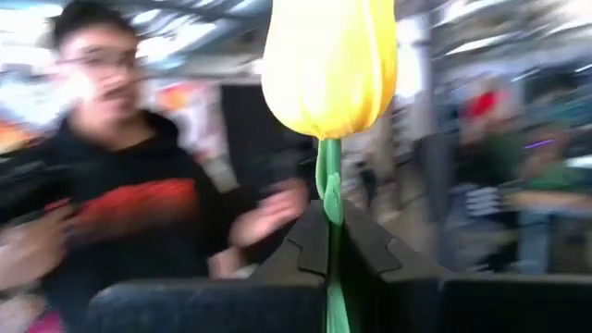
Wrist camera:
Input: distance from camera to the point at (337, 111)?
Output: 8.4 centimetres or so.
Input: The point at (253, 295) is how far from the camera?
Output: Around 3.4 centimetres.
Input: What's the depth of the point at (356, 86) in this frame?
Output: That's 8.2 centimetres.
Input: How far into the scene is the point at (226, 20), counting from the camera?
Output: 330.9 centimetres from the camera.
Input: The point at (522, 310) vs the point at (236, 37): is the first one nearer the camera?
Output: Yep
